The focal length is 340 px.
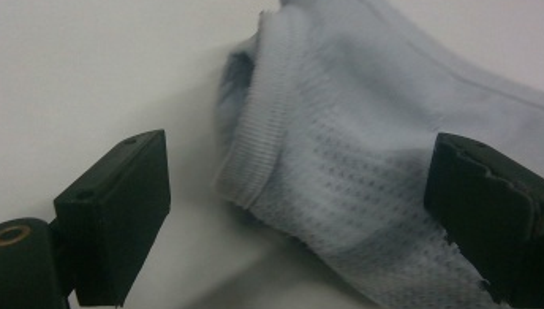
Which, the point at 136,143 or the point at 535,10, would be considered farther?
the point at 535,10

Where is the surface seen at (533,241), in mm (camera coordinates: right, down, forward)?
(50, 16, 66)

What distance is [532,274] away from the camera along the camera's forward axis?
68 mm

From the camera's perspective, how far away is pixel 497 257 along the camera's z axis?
0.242 feet

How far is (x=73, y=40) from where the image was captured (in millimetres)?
163

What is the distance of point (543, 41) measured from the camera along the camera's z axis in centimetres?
27.7

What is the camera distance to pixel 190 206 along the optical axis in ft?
0.45

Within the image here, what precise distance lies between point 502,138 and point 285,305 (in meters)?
0.15

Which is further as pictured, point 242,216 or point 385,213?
point 242,216

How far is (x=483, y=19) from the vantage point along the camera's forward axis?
0.894 feet

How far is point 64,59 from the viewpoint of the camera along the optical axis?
157 mm

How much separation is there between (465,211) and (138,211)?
0.08m

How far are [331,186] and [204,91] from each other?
3.64 inches

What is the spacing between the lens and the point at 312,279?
0.13 m

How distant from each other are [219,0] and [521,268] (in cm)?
19.7

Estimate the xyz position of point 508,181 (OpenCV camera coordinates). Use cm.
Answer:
(4.9, 0.6, 7.2)

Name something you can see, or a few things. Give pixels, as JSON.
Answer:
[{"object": "garment", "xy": [312, 148]}]

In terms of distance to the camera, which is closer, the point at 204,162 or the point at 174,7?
the point at 204,162
